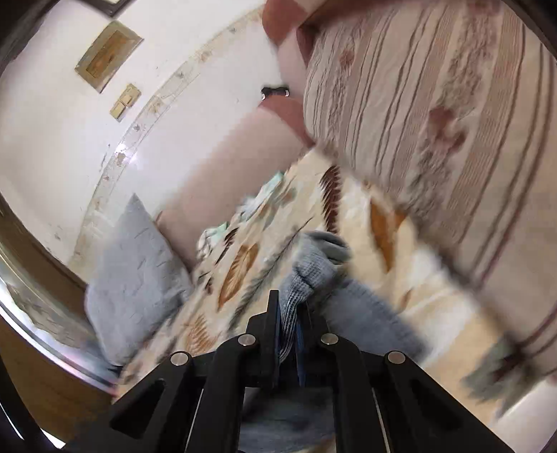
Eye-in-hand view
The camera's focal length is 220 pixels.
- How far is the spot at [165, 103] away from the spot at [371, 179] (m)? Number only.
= 0.900
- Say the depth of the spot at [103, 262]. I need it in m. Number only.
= 0.610
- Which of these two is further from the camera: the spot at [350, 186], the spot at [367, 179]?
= spot at [350, 186]
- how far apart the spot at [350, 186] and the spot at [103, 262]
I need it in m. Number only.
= 0.826
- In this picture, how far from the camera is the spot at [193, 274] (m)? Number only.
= 0.686
